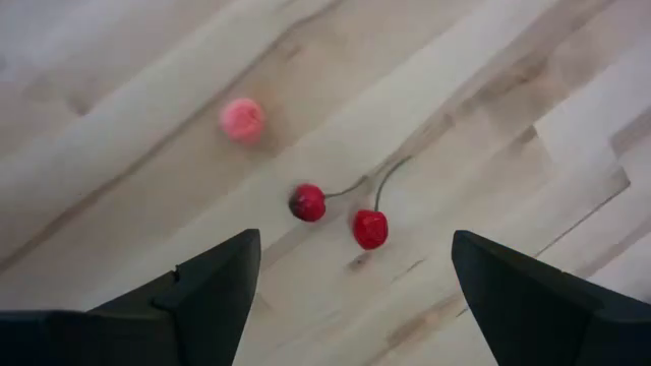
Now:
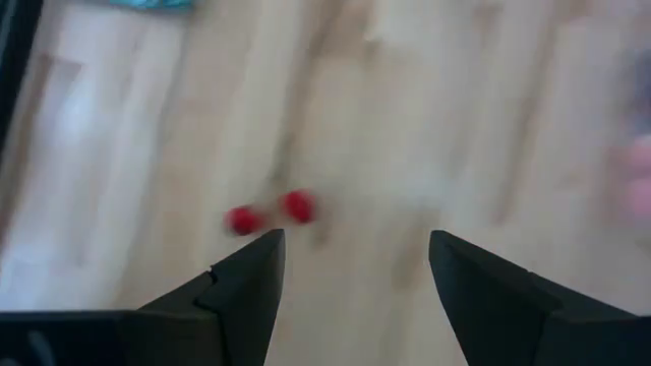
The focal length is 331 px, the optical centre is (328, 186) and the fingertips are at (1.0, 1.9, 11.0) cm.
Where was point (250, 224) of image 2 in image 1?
[314, 213]
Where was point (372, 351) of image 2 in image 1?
out of view
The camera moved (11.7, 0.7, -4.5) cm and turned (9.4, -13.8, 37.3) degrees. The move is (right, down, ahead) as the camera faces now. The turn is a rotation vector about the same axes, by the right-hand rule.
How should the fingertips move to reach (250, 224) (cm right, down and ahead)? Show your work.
Match in image 1: (314, 213)
Lens distortion: small
Without the rotation = (314, 213) rotated by (-9.4, 13.8, -37.3) degrees = (428, 244)
Parallax in x = 428 - 250 = 178 px
Pixels from centre = 428 - 328 = 100 px
Depth = (focal length * move right - pixels from centre * move ahead) / parallax = (331 * 11.7 - 100 * (-4.5)) / 178 = (3872.7 - (-450)) / 178 = 4322.7 / 178 = 24.3 cm
Right of the camera = (x - centre x) * depth / focal length = (250 - 328) * 24.3 / 331 = -5.7 cm
Down from the camera = (y - centre y) * depth / focal length = (224 - 186) * 24.3 / 331 = 2.8 cm
Offset = (right, down, depth) - fingertips = (-5.7, 2.8, 24.3) - (1.0, 1.9, 11.0) = (-6.7, 0.9, 13.3) cm
Would the fingertips close on that exact spot? no
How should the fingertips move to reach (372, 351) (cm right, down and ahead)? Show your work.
Match in image 1: out of view, so can't triangulate
Depth by eye ~ 24.8 cm
Right of the camera ~ 3.4 cm
Down from the camera ~ 12.5 cm
Offset = (right, down, depth) - fingertips = (3.4, 12.5, 24.8) - (1.0, 1.9, 11.0) = (2.4, 10.6, 13.8) cm
Would the fingertips close on that exact spot? no
